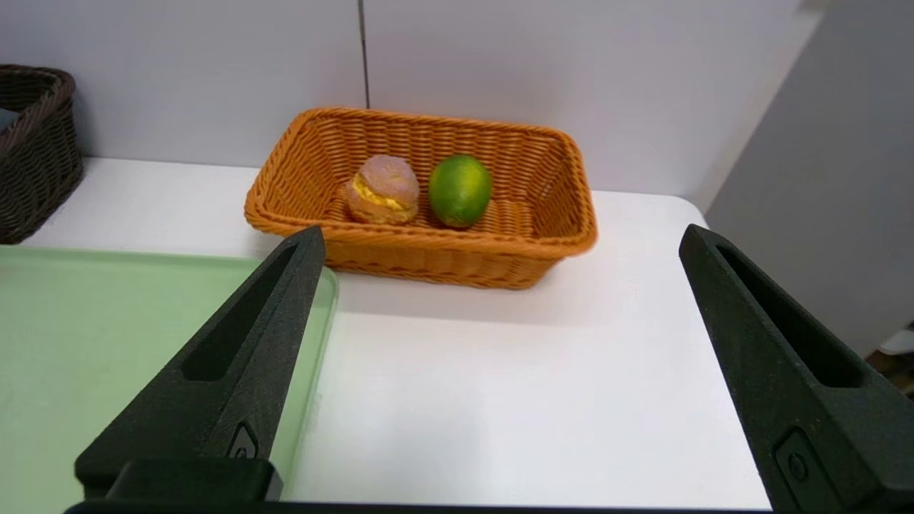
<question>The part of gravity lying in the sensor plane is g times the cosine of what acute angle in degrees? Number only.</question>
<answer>44</answer>
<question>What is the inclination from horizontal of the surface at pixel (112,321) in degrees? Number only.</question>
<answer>1</answer>
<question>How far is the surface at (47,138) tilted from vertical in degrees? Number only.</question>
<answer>17</answer>
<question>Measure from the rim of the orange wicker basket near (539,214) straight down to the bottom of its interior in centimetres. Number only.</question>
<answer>8.6</answer>
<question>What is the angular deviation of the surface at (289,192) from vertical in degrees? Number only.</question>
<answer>15</answer>
